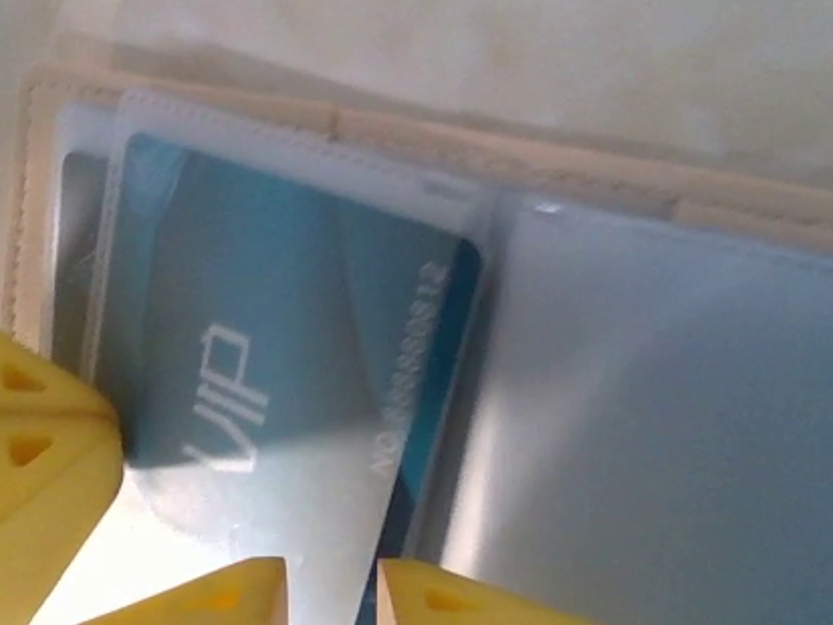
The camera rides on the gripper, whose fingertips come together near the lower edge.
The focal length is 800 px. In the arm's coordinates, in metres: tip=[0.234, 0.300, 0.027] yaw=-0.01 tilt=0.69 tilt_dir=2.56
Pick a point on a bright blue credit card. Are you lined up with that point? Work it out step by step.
Bright blue credit card: at (285, 319)
Where the gripper would land if lowered vertically: (384, 564)
Error right in the picture: about -0.015 m
Error up in the picture: about 0.031 m
Picture right, in the arm's axes = (cos(yaw), sin(yaw)) = (cos(-0.01), sin(-0.01)) = (1.000, -0.010)
Picture up, in the arm's axes = (-sin(yaw), cos(yaw)) = (0.010, 1.000)
Move = error right * picture right + error up * picture up = -0.015 * (1.000, -0.010) + 0.031 * (0.010, 1.000) = (-0.015, 0.031) m
New position = tip + move = (0.234, 0.300) + (-0.015, 0.031) = (0.219, 0.331) m
Distance to move = sqrt((-0.015)^2 + 0.031^2) = 0.034 m
Lined up (within 0.02 m)? 0.034 >= 0.02, so no
